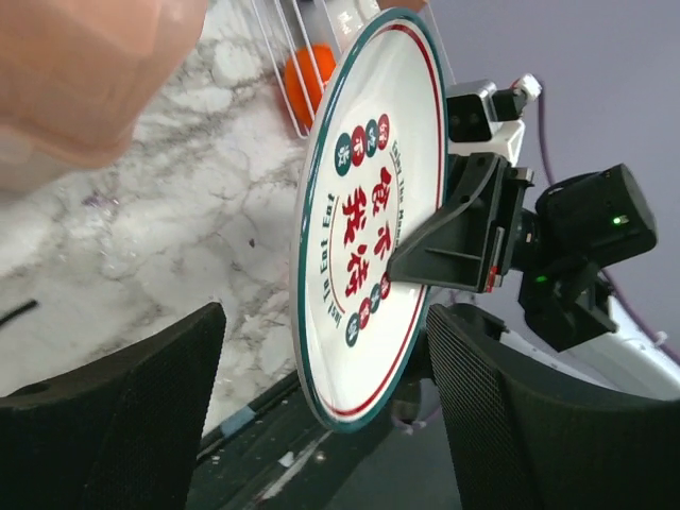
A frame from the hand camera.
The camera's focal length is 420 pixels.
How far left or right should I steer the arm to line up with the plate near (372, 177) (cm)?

right by 2 cm

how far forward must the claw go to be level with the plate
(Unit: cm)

9 cm

